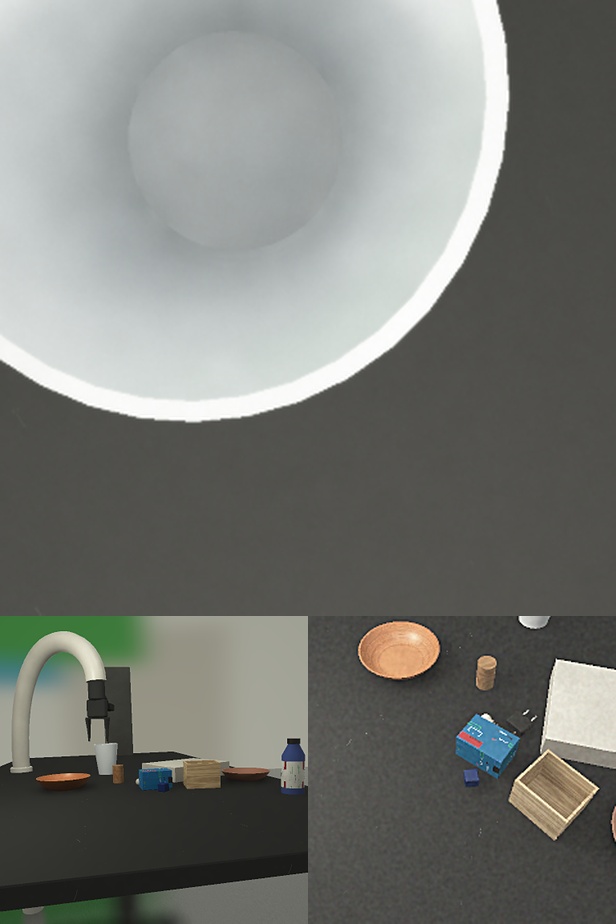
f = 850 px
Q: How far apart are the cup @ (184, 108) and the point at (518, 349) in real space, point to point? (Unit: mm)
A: My estimate is 114mm.
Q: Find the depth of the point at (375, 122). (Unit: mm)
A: Looks like 188mm.
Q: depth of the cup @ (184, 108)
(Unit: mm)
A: 227mm, roughly.
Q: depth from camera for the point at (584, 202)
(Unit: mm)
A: Roughly 237mm from the viewpoint.
